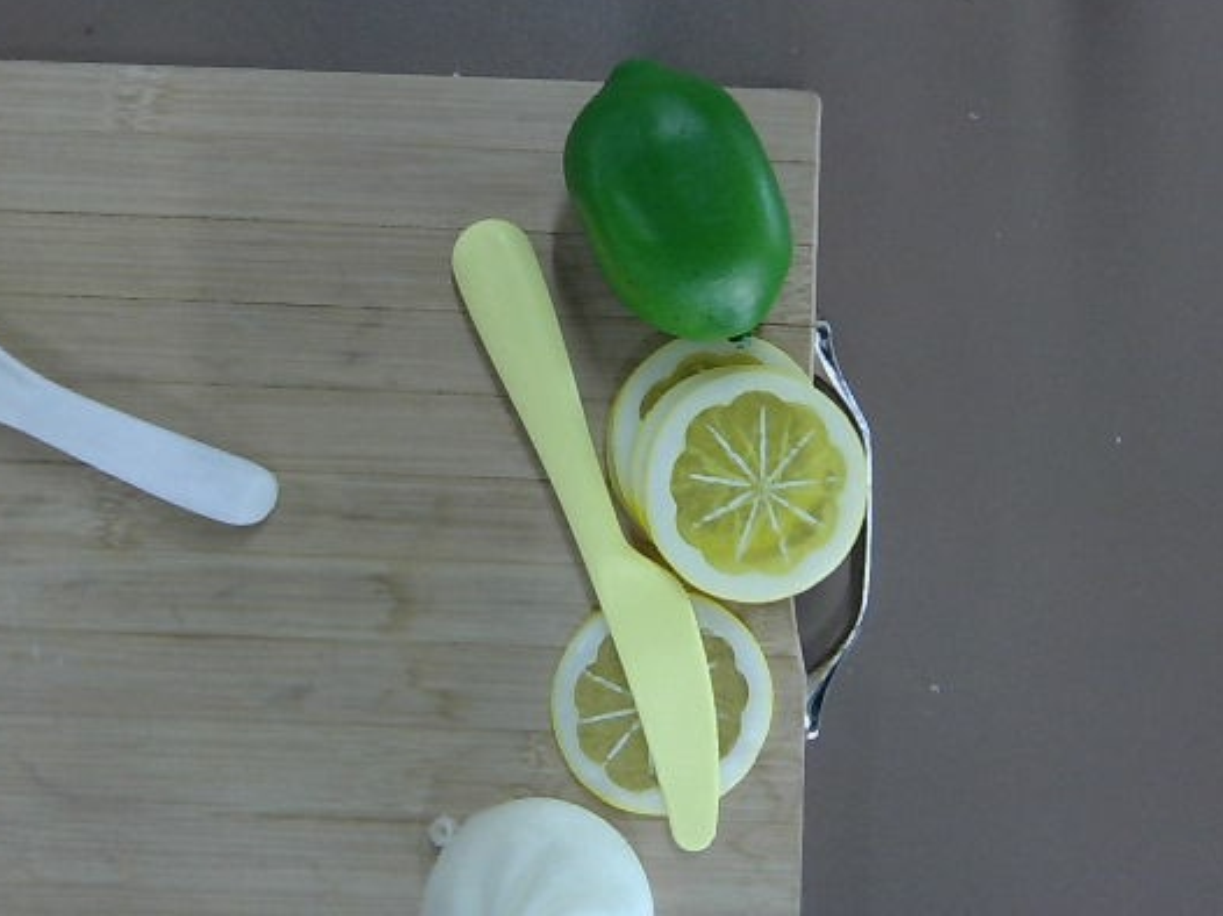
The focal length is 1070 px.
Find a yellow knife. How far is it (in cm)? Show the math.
Location: (645, 603)
Endpoints: (485, 219), (718, 814)
Size in pixels = √((718 − 485)² + (814 − 219)²) = 639 px
Physical size ≈ 16.9 cm
Distance = focal length × physical size ÷ size in pixels = 1070 × 16.9 ÷ 639 = 28.3 cm
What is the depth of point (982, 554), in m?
0.308
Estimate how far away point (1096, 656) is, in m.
0.308
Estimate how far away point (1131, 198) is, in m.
0.312
